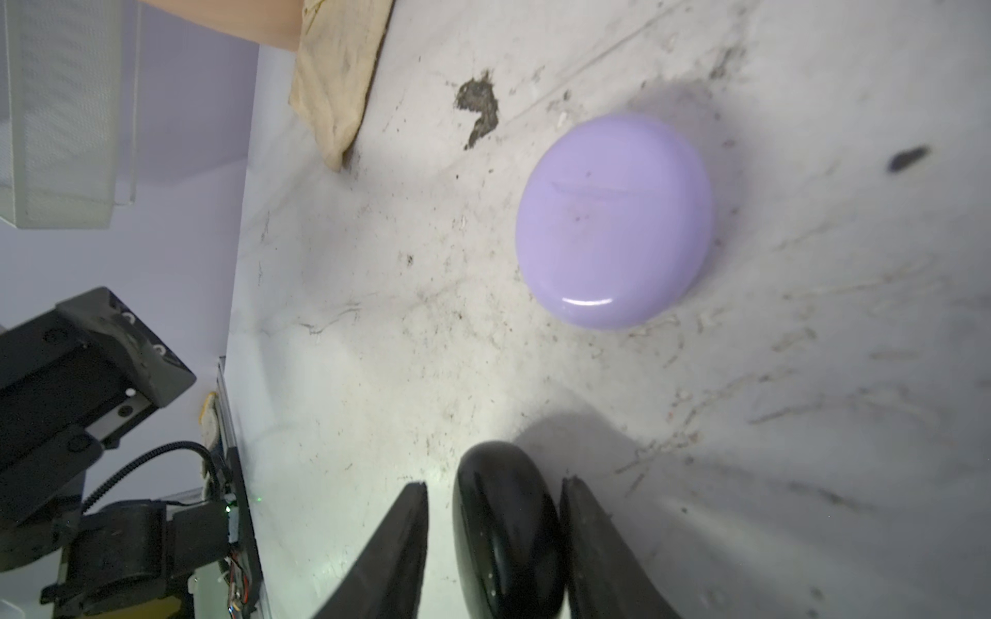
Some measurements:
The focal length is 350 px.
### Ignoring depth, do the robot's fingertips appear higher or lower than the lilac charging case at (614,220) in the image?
Lower

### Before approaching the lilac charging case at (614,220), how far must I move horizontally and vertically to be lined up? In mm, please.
29 millimetres to the right; 67 millimetres up

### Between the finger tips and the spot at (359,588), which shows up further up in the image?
The finger tips

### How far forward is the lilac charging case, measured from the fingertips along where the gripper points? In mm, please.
Around 14 millimetres

